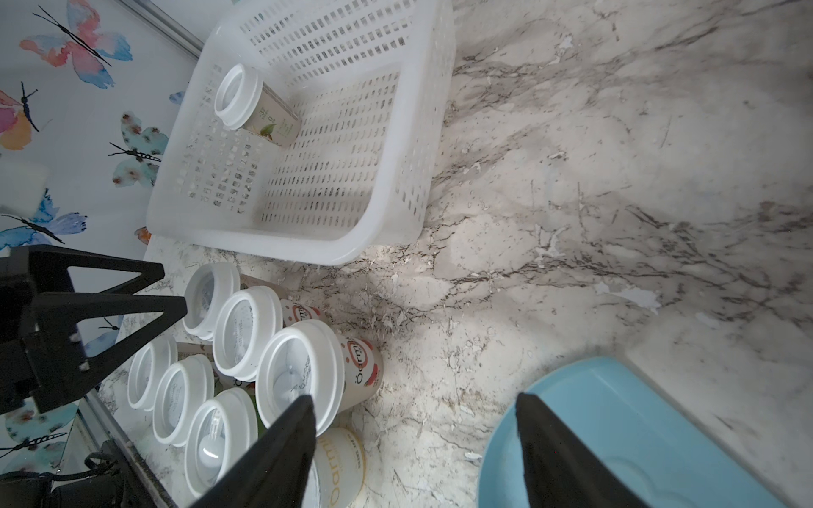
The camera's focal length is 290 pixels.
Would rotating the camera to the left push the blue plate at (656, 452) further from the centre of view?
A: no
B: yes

B

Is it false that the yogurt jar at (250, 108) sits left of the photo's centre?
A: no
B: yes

A

